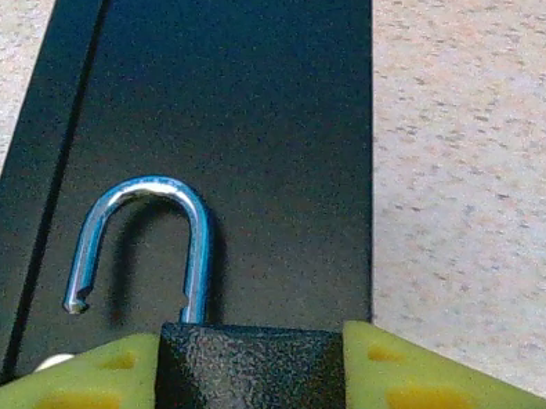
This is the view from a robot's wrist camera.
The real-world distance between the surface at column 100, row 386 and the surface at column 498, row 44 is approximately 12.4 inches.
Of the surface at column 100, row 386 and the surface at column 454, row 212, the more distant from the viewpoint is the surface at column 454, row 212.
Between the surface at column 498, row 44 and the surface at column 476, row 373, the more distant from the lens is the surface at column 498, row 44.
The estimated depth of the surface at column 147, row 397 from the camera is 2.8 inches.
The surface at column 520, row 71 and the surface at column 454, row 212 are 3.8 inches apart.
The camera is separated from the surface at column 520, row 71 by 12.3 inches.
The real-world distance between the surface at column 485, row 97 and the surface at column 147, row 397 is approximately 11.3 inches.
